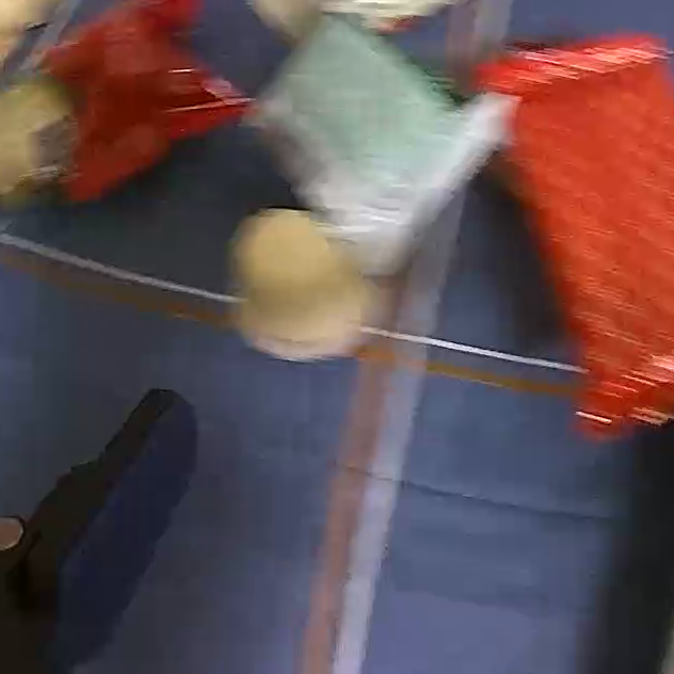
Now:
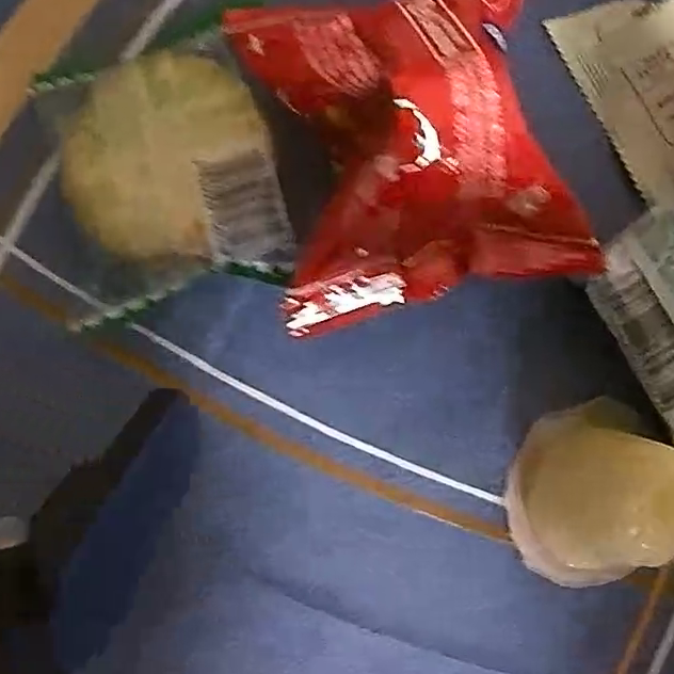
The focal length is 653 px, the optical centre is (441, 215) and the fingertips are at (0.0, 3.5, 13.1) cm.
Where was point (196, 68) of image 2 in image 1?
[30, 85]
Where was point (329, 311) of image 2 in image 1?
[87, 187]
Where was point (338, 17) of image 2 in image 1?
[82, 34]
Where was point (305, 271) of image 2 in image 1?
[74, 170]
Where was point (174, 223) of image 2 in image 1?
[19, 165]
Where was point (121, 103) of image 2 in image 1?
out of view
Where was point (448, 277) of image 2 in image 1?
[150, 156]
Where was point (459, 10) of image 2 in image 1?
[129, 3]
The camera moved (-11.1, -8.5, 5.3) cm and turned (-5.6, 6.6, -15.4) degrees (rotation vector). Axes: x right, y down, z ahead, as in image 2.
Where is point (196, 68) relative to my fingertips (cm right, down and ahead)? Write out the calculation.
In image 1: (30, 85)
Lens distortion: too large to triangulate
Depth by eye ~ 14.5 cm
Right of the camera ~ -5.8 cm
Down from the camera ~ -3.5 cm
From the fingertips = (right, down, depth) - fingertips = (-5.8, -3.5, 14.5) - (0.0, 3.5, 13.1) = (-5.8, -7.0, 1.4) cm
Between the fingers? no
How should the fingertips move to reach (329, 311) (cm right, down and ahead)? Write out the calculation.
In image 1: (87, 187)
Lens distortion: too large to triangulate
Depth by eye ~ 13.2 cm
Right of the camera = (x - centre x) * depth / focal length = (329 - 441) * 13.2 / 653 = -2.3 cm
Down from the camera = (y - centre y) * depth / focal length = (311 - 215) * 13.2 / 653 = 1.9 cm
From the fingertips = (right, down, depth) - fingertips = (-2.3, 1.9, 13.2) - (0.0, 3.5, 13.1) = (-2.3, -1.6, 0.1) cm
Between the fingers? maybe
